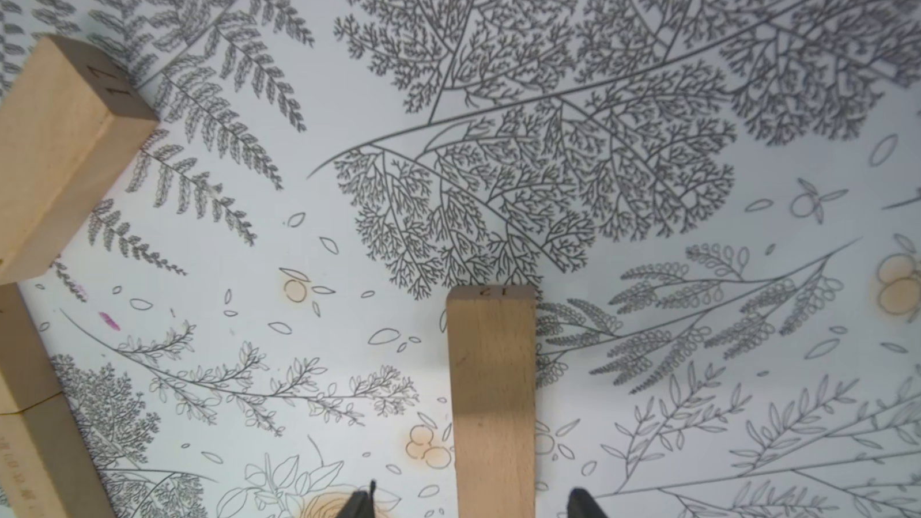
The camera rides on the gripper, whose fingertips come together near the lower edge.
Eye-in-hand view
end effector to the marked tan block seen at <491, 314> axial ... 1.2in
the marked tan block seen at <491, 314> in-plane fingertip correction ... right: 0.3in; up: 1.3in
